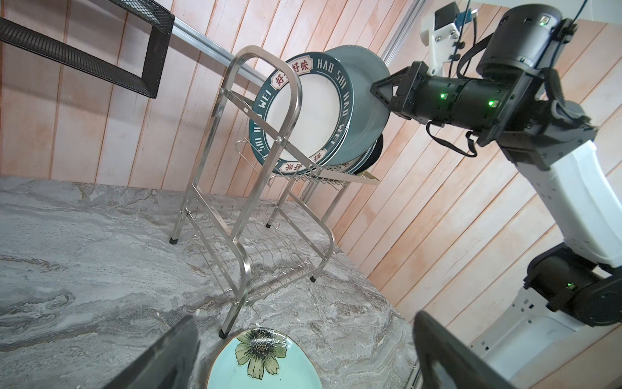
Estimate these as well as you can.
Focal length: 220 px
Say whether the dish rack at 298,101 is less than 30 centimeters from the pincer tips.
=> yes
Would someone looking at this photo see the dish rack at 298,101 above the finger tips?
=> yes
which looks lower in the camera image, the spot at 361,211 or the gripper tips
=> the gripper tips
